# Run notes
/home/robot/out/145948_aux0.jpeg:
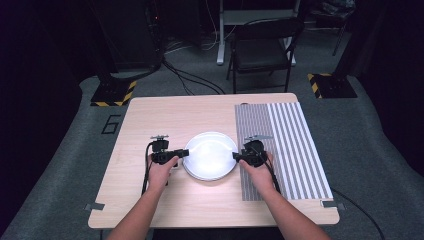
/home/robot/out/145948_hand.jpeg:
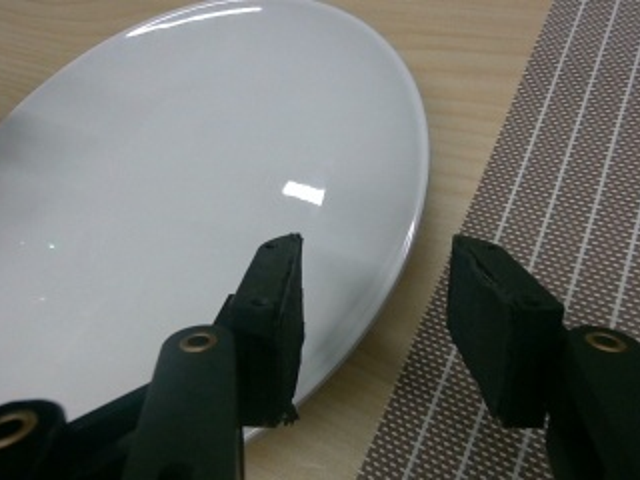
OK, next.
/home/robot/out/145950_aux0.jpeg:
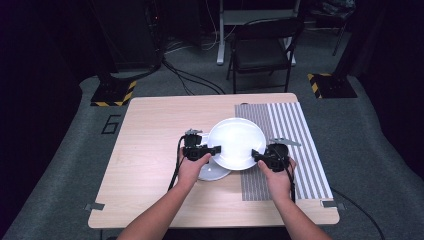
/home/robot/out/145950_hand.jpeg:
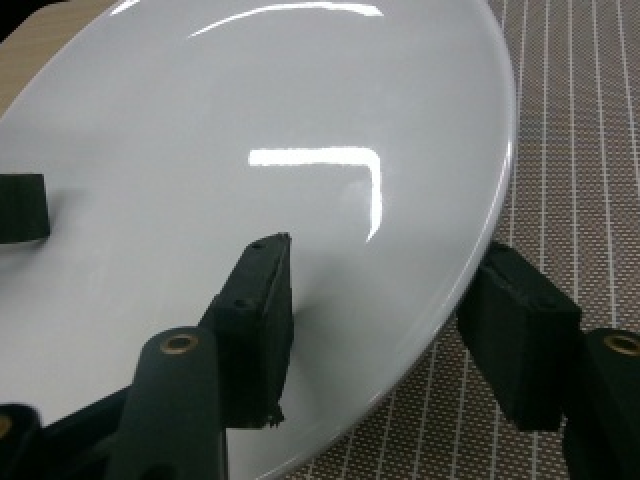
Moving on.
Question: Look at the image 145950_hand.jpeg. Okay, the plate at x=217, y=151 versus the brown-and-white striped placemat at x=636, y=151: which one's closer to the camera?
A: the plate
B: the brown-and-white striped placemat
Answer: A

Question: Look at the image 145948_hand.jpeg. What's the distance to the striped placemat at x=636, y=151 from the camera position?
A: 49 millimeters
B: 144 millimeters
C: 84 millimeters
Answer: B

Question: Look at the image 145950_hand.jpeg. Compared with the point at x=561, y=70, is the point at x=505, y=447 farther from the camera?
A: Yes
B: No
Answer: B

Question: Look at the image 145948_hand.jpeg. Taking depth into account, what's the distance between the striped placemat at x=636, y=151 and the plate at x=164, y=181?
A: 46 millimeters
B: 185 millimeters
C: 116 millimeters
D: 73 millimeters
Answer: B

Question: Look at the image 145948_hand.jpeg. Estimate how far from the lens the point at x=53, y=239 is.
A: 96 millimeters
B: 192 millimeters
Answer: B

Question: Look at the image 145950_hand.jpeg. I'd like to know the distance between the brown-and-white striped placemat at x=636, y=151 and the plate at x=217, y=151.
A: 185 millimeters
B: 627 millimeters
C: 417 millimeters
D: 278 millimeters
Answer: A

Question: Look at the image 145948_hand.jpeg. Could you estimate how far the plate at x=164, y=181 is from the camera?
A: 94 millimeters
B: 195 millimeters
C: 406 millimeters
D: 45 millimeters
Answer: B

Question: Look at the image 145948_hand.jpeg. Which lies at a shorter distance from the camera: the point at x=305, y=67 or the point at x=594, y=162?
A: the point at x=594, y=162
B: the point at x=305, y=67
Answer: A

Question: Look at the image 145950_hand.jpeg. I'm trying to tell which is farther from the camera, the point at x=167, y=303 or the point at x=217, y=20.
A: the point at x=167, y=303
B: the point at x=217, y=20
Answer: B

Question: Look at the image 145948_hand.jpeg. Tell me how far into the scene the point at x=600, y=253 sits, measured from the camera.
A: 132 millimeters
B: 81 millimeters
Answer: A

